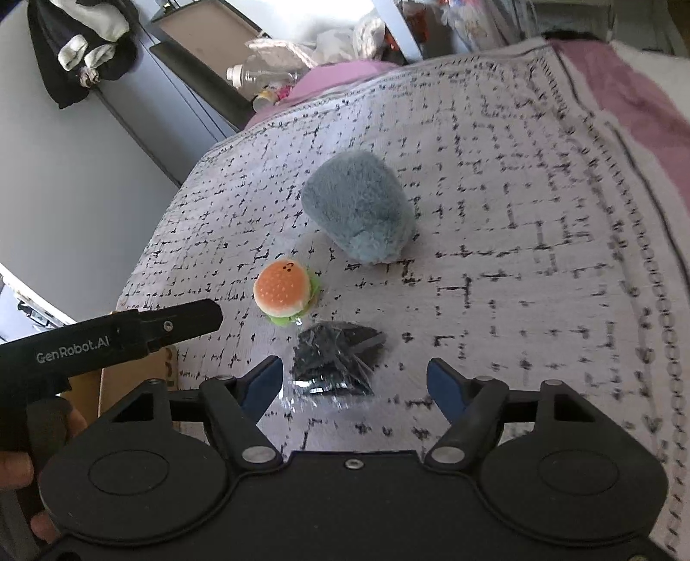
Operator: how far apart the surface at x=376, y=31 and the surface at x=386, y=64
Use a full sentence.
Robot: The straight-line distance between the surface at x=376, y=31 and the surface at x=386, y=64 is 121mm.
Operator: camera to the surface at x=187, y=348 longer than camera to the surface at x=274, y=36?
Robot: nope
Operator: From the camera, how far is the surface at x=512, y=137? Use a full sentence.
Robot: From where the picture was taken, the surface at x=512, y=137 is about 274mm away.
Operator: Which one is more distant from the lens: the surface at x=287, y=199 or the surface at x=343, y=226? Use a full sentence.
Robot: Given the surface at x=287, y=199 and the surface at x=343, y=226, the farther one from the lens is the surface at x=287, y=199.
